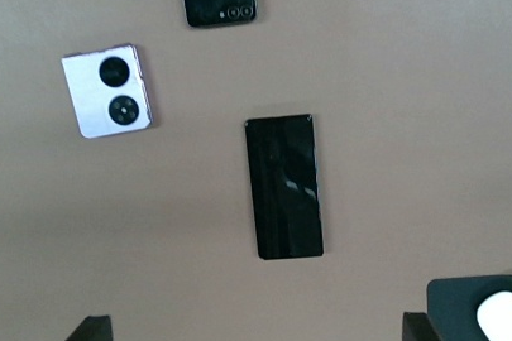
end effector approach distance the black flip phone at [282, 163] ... 0.361 meters.
